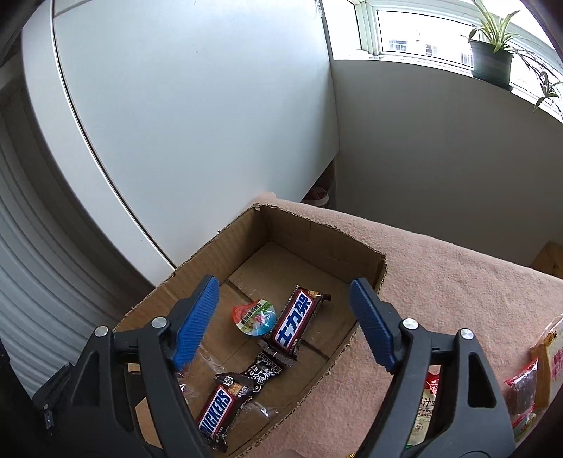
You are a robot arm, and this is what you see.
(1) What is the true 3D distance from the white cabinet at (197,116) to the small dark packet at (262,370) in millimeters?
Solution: ~301 mm
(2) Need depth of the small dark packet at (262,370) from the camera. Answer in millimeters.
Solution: ~165 mm
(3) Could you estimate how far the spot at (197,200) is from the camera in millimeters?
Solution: ~287 mm
